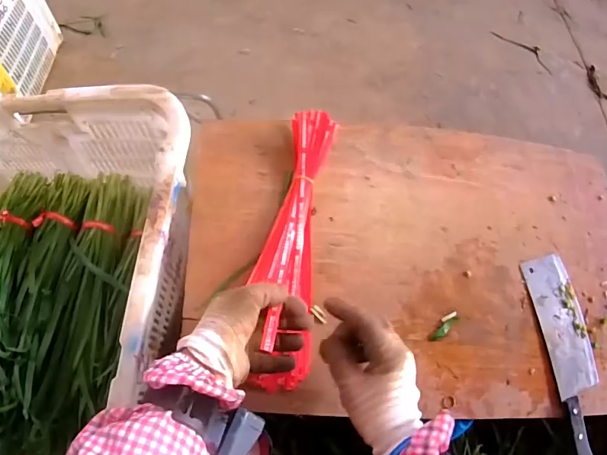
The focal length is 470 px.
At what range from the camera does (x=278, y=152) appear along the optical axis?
0.590 meters

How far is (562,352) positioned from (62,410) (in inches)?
25.61

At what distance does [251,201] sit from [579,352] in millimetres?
455

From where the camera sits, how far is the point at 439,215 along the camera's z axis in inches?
22.29

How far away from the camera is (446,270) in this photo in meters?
0.540

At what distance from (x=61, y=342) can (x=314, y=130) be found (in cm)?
43.9

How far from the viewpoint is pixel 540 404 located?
1.600 feet

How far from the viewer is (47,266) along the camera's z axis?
616 millimetres

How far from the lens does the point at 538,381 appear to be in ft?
1.632

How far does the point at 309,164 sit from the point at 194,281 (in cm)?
19.8

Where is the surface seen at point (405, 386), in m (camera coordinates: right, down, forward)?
(0.091, 0.130, 0.380)

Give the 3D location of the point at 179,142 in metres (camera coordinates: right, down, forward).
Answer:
(-0.137, -0.100, 0.517)

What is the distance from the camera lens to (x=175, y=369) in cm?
32.4

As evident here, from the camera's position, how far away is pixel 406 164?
23.17 inches

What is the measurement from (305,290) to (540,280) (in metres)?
0.305

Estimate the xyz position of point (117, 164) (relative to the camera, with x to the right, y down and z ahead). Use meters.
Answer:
(-0.282, -0.104, 0.687)

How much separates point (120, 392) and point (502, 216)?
0.498 m

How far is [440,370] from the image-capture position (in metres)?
0.500
